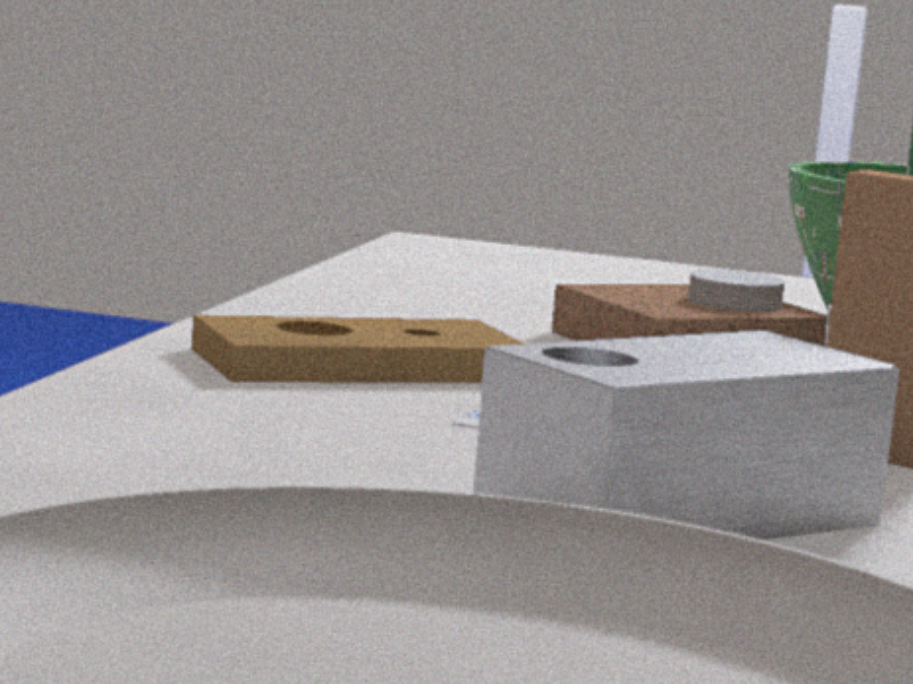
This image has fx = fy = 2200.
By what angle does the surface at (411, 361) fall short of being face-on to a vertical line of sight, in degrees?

90

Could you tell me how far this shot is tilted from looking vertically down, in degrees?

80

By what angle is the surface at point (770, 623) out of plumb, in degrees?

59

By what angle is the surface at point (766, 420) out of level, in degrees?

90

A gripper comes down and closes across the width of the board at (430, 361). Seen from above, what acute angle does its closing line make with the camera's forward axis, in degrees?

21

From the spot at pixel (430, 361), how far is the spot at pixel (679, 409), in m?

0.194

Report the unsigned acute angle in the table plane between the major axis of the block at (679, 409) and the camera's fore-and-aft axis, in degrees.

53

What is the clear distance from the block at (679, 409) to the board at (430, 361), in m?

0.125

